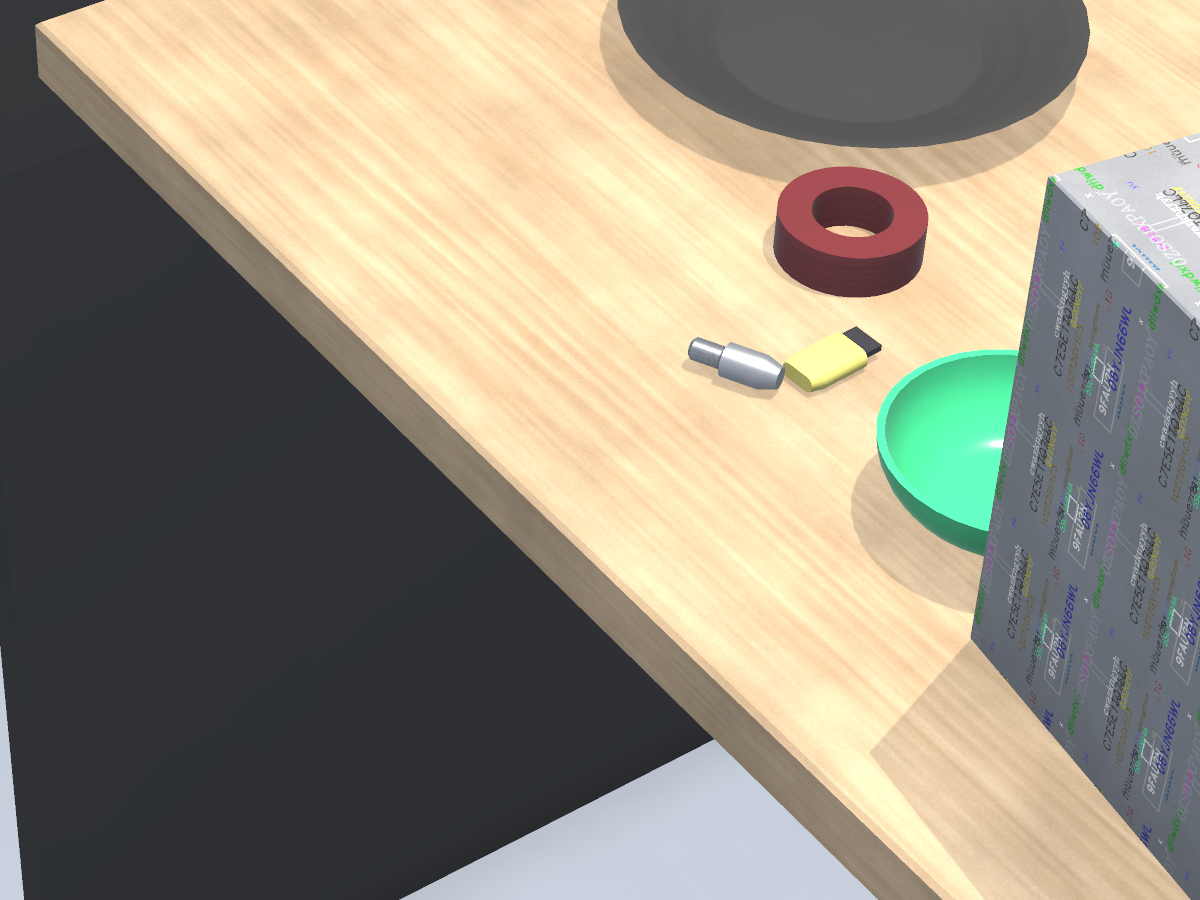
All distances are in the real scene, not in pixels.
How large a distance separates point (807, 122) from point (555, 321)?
0.16 m

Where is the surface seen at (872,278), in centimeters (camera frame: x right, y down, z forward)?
(10.4, -6.5, 128.8)

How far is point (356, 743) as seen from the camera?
6.257 feet

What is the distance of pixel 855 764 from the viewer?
110.8 cm

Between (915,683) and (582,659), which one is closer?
(915,683)

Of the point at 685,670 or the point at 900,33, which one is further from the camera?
the point at 900,33

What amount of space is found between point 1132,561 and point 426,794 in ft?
3.23

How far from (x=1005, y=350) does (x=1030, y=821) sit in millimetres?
203

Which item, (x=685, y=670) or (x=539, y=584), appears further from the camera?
(x=539, y=584)

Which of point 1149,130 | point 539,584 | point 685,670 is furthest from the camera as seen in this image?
point 539,584

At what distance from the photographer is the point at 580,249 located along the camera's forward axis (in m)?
1.31

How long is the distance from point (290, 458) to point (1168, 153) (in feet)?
2.56

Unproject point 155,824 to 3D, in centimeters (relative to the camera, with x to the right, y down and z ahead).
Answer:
(-24.1, 20.3, 183.7)

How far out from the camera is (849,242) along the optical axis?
1.29 meters

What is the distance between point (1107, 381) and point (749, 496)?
20.7cm

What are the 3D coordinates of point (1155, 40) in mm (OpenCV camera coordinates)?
(235, -173, 1435)

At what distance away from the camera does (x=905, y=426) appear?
3.968 ft

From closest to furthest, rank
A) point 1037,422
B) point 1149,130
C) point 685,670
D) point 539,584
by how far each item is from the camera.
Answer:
point 1037,422
point 685,670
point 1149,130
point 539,584

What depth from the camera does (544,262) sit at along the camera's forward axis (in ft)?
4.26

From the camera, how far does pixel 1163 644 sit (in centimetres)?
104.1

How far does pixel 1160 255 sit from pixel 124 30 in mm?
556

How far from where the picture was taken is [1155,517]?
1.02 meters

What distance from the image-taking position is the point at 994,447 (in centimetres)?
122.4
